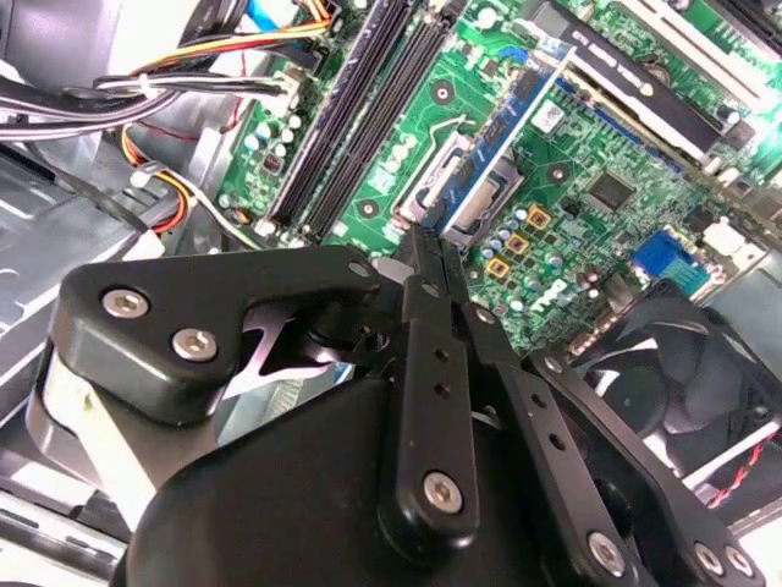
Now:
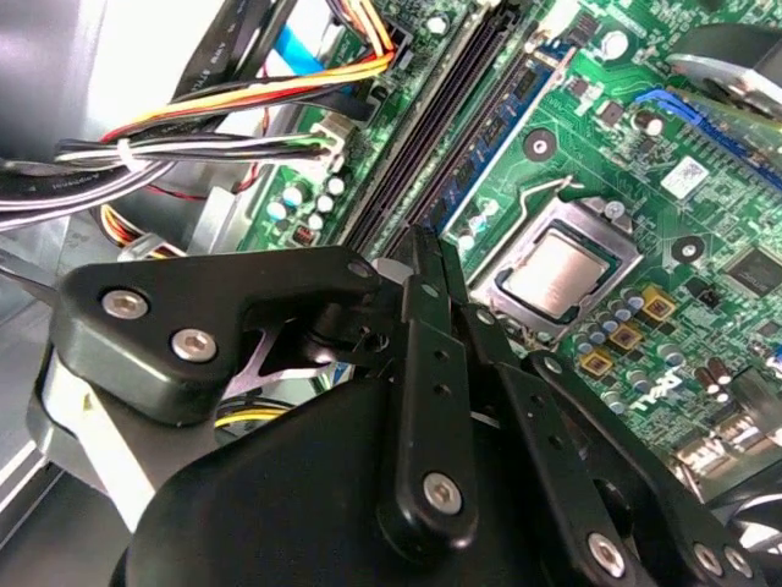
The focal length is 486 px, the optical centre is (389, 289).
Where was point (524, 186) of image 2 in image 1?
[433, 123]
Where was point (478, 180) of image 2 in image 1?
[399, 119]
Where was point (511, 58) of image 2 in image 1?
[416, 27]
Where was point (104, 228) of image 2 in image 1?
[123, 151]
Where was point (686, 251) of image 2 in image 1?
[556, 174]
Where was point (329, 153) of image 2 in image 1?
[287, 93]
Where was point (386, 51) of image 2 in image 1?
[323, 18]
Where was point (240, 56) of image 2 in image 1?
[223, 17]
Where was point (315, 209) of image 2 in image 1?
[280, 141]
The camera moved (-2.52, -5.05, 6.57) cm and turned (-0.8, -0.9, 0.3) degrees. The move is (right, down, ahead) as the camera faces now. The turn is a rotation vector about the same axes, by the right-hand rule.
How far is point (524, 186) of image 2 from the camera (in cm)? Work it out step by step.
In image 1: (433, 123)
Lens distortion: small
With the camera's turn undone = (433, 123) rotated by (0.8, 0.9, -0.3) degrees = (440, 115)
Parallax in x = 440 - 524 = -84 px
Pixels from centre = 440 - 389 = 51 px
Depth = (focal length * move right - pixels from centre * move ahead) / parallax = (486 * (-2.52) - 51 * 6.57) / (-84) = (-1224.72 - 335.07) / (-84) = -1559.79 / (-84) = 18.6 cm
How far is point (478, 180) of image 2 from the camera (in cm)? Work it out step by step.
In image 1: (399, 119)
Lens distortion: small
With the camera's turn undone = (399, 119) rotated by (0.8, 0.9, -0.3) degrees = (406, 111)
Parallax in x = 406 - 478 = -72 px
Pixels from centre = 406 - 389 = 17 px
Depth = (focal length * move right - pixels from centre * move ahead) / parallax = (486 * (-2.52) - 17 * 6.57) / (-72) = (-1224.72 - 111.69) / (-72) = -1336.41 / (-72) = 18.6 cm
